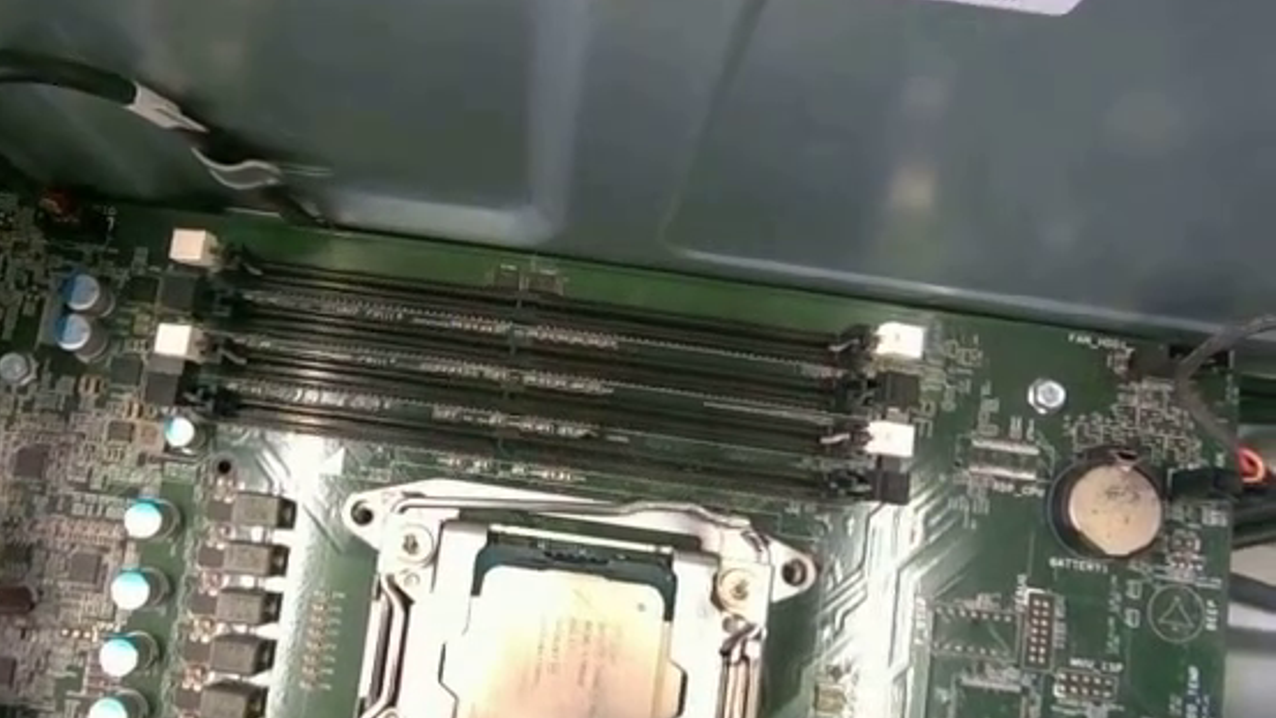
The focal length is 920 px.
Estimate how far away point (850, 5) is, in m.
0.11
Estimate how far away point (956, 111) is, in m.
0.13
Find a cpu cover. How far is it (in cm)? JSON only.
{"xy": [744, 675], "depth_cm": 19.1}
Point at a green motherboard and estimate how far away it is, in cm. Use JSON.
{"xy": [951, 649], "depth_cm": 19.7}
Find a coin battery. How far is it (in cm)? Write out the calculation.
Position in the image: (1108, 504)
Opposite edges: (1048, 502), (1164, 502)
Span in pixels = 1164 - 1048 = 116 px
Actual span ≈ 2.4 cm
Depth = focal length × actual span / span in pixels = 920 × 2.4 / 116 = 19.0 cm
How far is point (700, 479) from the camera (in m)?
0.20
